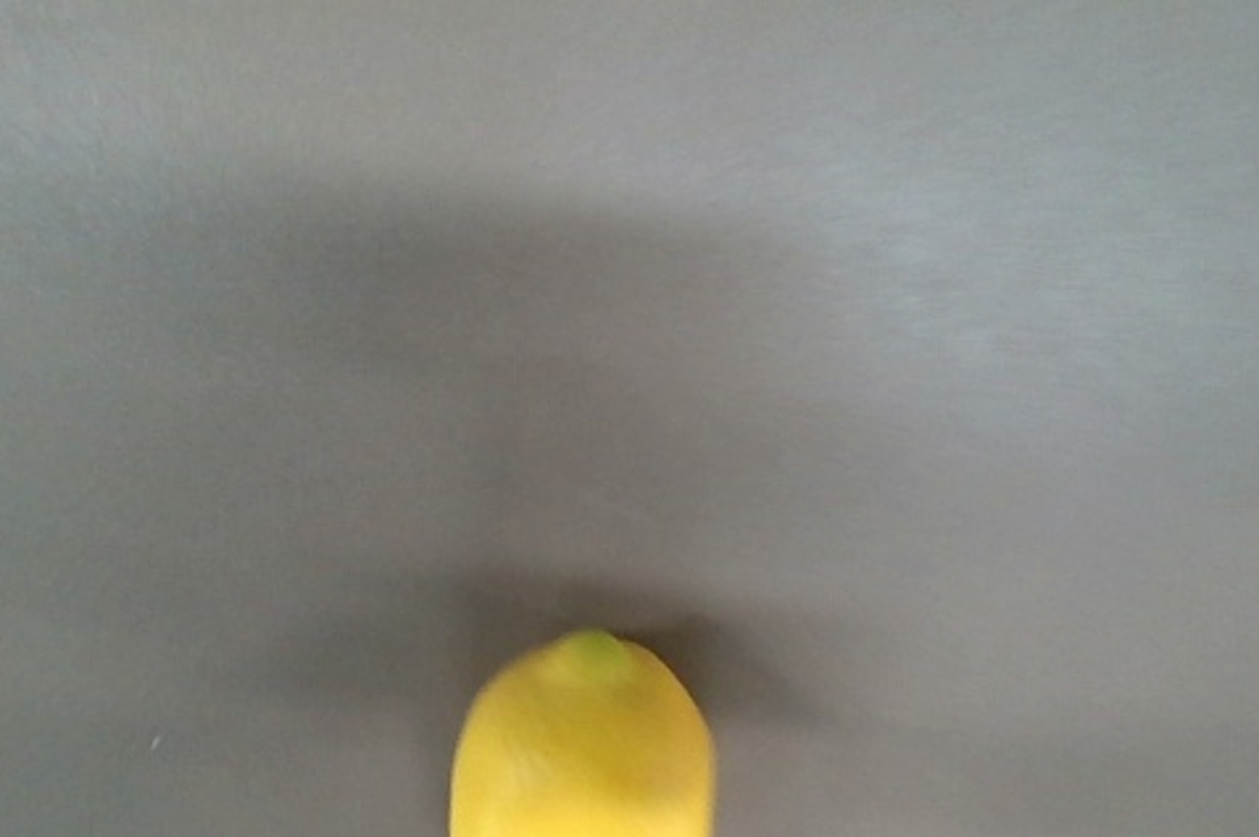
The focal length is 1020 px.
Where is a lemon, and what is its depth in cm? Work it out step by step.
Position in the image: (583, 777)
Edge pixels: (451, 819), (712, 819)
Size in the image = 712 - 451 = 261 px
Physical size ≈ 5.7 cm
Depth = focal length · physical size / size in the image = 1020 · 5.7 / 261 = 22.3 cm
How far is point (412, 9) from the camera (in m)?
0.22
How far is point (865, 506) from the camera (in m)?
0.24
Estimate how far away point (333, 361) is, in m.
0.24
